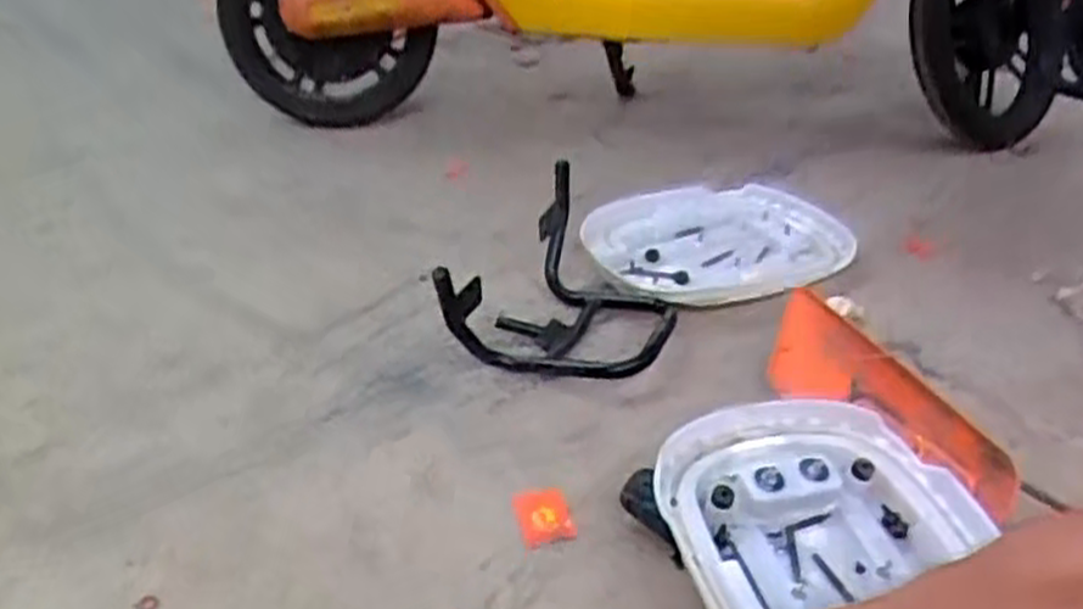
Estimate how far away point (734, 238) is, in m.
1.30
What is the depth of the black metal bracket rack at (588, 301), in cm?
111.9
